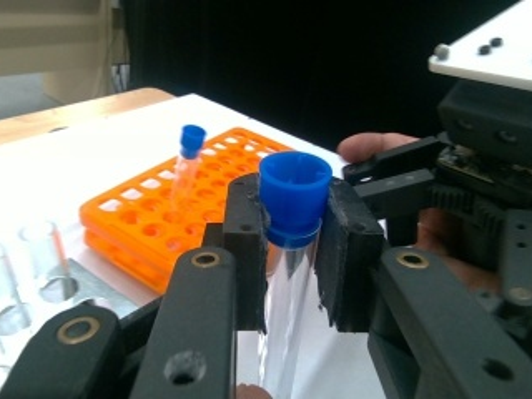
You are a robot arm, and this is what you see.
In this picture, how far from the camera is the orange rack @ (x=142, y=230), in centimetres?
26.6cm
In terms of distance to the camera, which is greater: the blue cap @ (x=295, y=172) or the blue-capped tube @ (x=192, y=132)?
the blue-capped tube
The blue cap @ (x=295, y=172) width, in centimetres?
1.7cm
